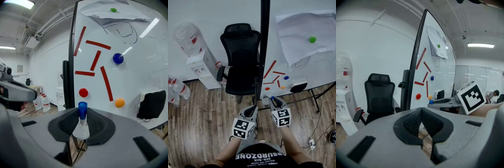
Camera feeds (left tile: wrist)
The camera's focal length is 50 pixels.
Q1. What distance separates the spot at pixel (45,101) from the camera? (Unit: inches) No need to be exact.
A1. About 56 in.

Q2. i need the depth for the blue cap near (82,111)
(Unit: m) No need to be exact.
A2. Approximately 0.10 m.

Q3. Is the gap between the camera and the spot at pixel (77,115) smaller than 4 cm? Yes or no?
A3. no

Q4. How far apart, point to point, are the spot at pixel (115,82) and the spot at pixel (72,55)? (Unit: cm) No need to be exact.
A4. Around 16 cm.

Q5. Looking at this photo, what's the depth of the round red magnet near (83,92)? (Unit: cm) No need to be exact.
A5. It's 15 cm away.

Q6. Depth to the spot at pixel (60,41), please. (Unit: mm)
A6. Roughly 1203 mm.

